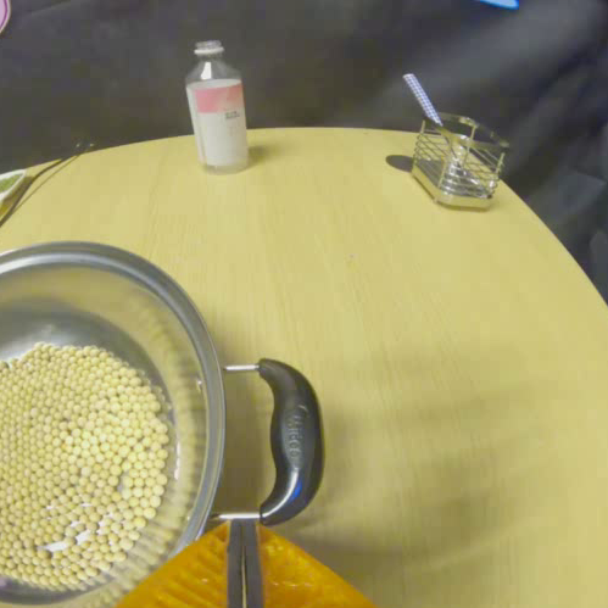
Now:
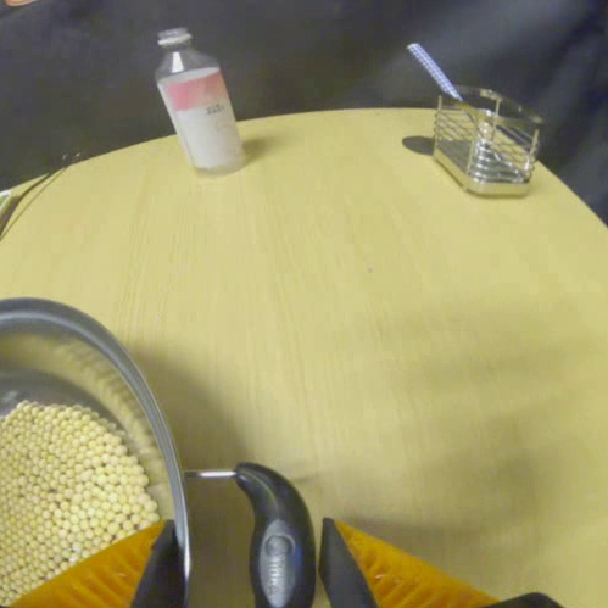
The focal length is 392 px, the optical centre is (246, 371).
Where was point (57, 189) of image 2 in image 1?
[71, 172]
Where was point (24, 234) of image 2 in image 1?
[40, 208]
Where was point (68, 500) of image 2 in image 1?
[81, 427]
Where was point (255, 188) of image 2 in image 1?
[256, 186]
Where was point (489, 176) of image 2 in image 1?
[457, 190]
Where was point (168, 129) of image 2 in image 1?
[185, 129]
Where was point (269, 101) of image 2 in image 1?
[277, 114]
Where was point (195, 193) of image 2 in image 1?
[204, 186]
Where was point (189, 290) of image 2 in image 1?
[199, 261]
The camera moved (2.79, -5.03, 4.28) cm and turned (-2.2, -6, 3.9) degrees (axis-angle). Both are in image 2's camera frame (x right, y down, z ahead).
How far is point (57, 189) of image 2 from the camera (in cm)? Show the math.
Match in image 1: (71, 172)
Lens distortion: too large to triangulate
Estimated depth ≈ 44.3 cm
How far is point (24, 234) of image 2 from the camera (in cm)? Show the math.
Match in image 1: (40, 208)
Lens distortion: too large to triangulate
Estimated depth ≈ 39.3 cm
